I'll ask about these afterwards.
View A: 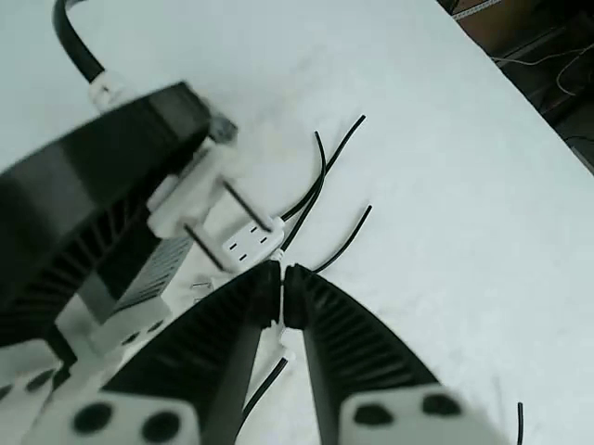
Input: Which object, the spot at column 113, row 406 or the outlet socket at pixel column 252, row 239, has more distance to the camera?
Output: Of the two, the spot at column 113, row 406 and the outlet socket at pixel column 252, row 239, the farther is the outlet socket at pixel column 252, row 239.
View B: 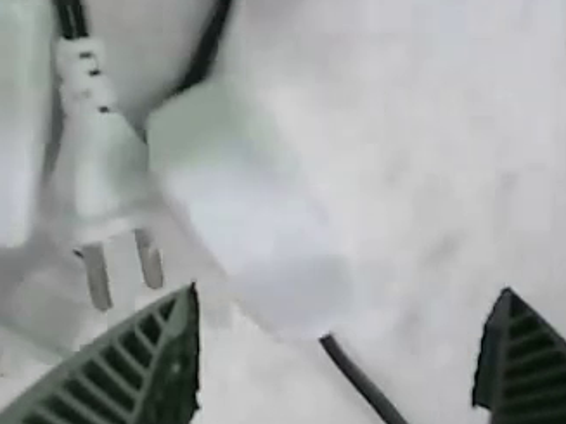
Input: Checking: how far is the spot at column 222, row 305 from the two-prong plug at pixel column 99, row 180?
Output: A string stretched from the spot at column 222, row 305 to the two-prong plug at pixel column 99, row 180 would measure 4.6 cm.
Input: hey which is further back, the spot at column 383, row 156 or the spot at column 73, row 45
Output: Of the two, the spot at column 383, row 156 and the spot at column 73, row 45, the farther is the spot at column 383, row 156.
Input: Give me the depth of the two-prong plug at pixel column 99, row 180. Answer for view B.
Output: Along the camera's viewing axis, the two-prong plug at pixel column 99, row 180 is 15.4 cm out.
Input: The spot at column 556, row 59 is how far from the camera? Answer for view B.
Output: The estimated depth of the spot at column 556, row 59 from the camera is 16.0 cm.
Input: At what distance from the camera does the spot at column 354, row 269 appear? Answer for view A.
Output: The range from the camera to the spot at column 354, row 269 is 35.8 cm.
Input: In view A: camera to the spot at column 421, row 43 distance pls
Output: From the lens, the spot at column 421, row 43 is about 44.9 cm away.
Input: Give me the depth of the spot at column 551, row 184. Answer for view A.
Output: Along the camera's viewing axis, the spot at column 551, row 184 is 40.9 cm out.
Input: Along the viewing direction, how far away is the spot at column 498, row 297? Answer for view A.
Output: In camera coordinates, the spot at column 498, row 297 has a depth of 36.6 cm.
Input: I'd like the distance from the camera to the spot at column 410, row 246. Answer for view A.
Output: The camera is separated from the spot at column 410, row 246 by 37.2 cm.
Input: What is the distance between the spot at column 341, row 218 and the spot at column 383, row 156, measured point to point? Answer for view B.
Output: The distance of the spot at column 341, row 218 from the spot at column 383, row 156 is about 1.7 cm.
